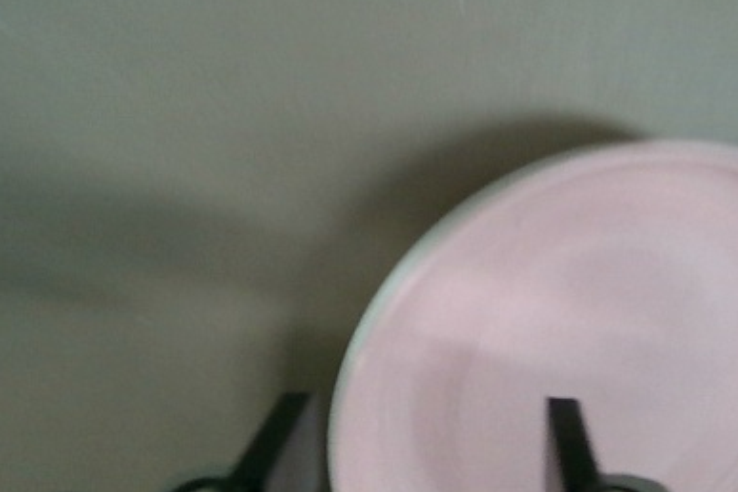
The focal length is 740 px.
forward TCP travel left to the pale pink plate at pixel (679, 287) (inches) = 3.8
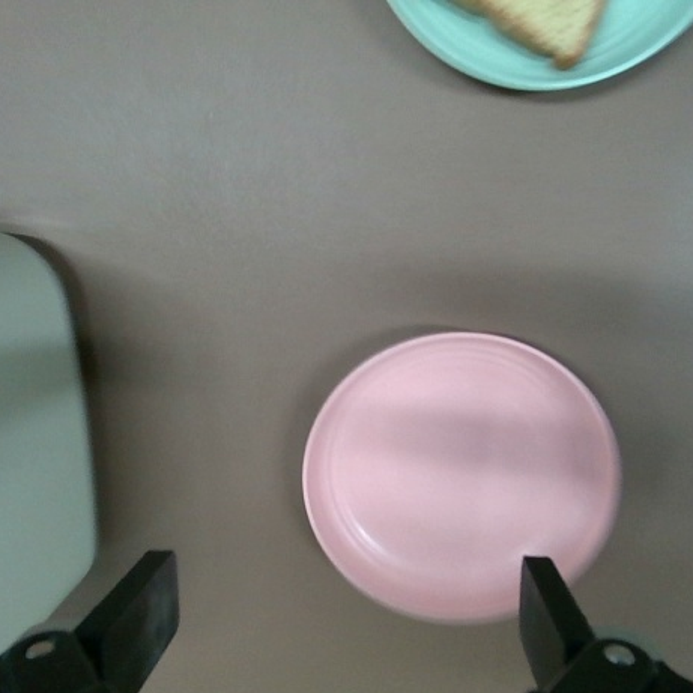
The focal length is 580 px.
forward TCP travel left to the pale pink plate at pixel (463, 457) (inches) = 8.8
